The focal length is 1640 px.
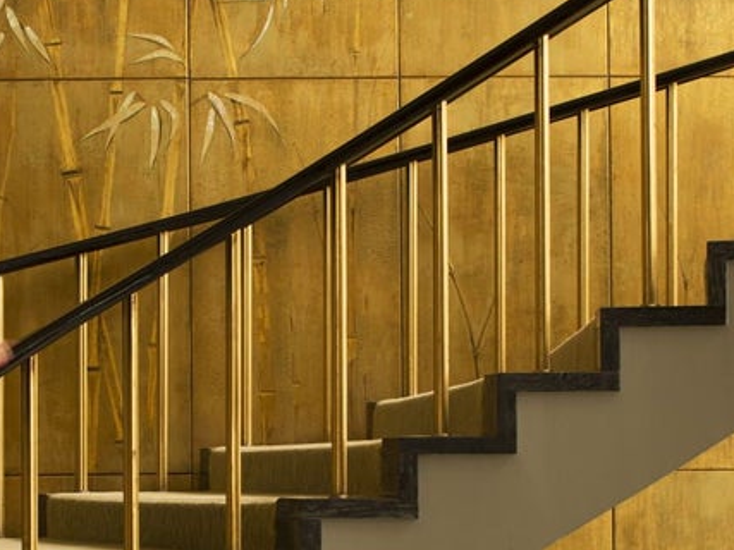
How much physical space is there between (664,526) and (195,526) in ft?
7.65

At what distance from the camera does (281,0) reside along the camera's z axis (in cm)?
629

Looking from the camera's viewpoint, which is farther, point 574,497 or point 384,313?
point 384,313

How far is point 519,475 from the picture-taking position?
3.99 metres

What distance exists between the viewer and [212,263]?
6.22 meters

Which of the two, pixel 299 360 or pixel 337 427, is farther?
pixel 299 360

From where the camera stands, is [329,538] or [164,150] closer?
[329,538]

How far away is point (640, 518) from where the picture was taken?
6247 mm

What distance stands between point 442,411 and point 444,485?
8.7 inches

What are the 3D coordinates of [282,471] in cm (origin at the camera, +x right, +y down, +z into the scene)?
(-25, 59, 493)

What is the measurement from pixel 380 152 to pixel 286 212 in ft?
1.41

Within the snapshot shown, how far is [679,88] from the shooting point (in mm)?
6475

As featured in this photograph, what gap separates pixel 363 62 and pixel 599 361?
2477 millimetres

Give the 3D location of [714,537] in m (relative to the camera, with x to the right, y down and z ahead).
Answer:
(1.30, 0.98, 6.26)

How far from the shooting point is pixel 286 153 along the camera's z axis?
6.25m

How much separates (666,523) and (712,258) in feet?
8.22

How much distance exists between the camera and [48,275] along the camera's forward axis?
617 cm

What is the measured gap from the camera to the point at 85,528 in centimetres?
505

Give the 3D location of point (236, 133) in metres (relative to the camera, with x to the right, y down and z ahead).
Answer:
(-0.50, -0.54, 6.24)

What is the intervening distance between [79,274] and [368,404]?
1.12 meters

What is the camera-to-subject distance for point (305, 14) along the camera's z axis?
6293 mm
